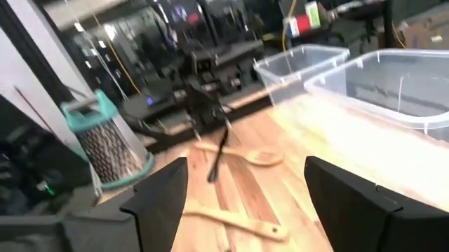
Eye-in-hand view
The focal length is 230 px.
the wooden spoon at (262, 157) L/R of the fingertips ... Right
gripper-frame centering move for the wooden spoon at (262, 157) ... Right 2.7 inches, down 7.9 inches
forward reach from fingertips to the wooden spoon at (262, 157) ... 14.9 inches
